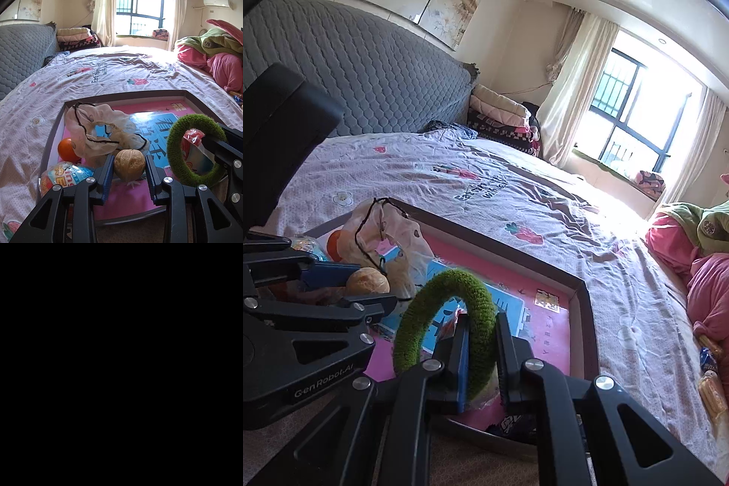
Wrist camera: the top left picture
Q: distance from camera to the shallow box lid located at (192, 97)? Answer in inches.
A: 9.5
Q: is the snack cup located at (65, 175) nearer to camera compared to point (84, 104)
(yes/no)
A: Yes
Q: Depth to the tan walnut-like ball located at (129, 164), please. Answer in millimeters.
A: 98
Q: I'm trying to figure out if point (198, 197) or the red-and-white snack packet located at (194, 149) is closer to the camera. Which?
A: point (198, 197)
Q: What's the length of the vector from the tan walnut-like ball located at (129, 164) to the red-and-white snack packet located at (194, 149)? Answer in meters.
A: 0.073
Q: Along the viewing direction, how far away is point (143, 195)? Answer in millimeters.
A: 110
